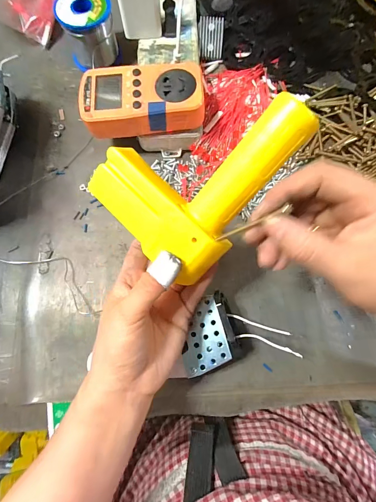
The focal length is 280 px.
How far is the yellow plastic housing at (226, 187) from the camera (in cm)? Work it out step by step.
Endpoints: (294, 95), (144, 254)
Real span ≈ 16.7 cm
Apparent span = √((294 - 144)² + (254 - 95)²) = 219 px
Distance = focal length · real span / apparent span = 280 · 16.7 / 219 = 21.4 cm
